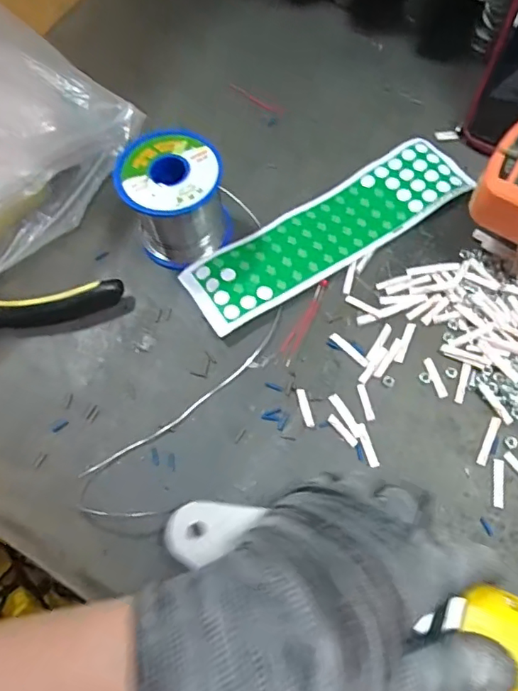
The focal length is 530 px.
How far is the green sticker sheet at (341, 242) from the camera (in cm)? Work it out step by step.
Endpoints: (198, 307), (453, 159)
Real size ≈ 21.2 cm
Size in pixels = sqrt((453 - 198)^2 + (307 - 159)^2) = 295 px
Distance = focal length * real size / size in pixels = 530 * 21.2 / 295 = 38.1 cm
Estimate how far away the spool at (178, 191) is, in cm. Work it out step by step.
Endpoints: (145, 133), (207, 256)
Real size ≈ 9.3 cm
Size in pixels = sqrt((207 - 145)^2 + (256 - 133)^2) = 138 px
Distance = focal length * real size / size in pixels = 530 * 9.3 / 138 = 35.7 cm
